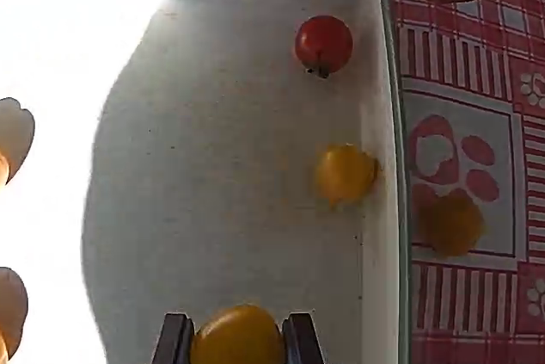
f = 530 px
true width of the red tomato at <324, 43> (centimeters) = 2.2
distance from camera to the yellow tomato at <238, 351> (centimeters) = 11.3
